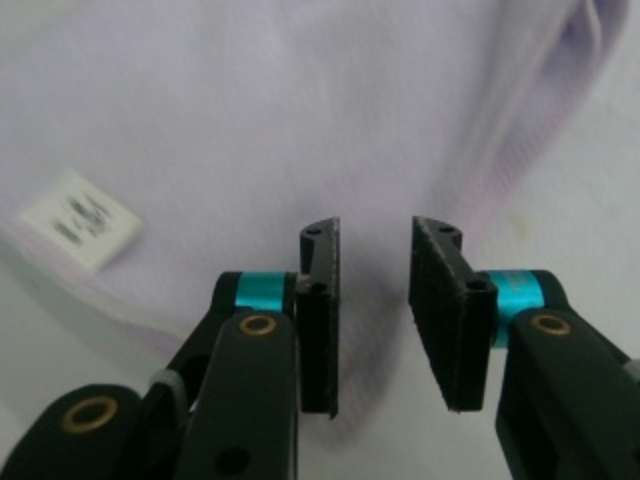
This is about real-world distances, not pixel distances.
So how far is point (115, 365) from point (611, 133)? 20.5 cm.
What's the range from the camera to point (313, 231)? 9.8 cm.
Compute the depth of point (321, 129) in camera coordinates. 16.8 cm.
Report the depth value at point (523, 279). 7.9 cm.
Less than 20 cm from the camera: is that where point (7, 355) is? Yes.
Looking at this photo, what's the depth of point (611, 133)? 17.4 cm.
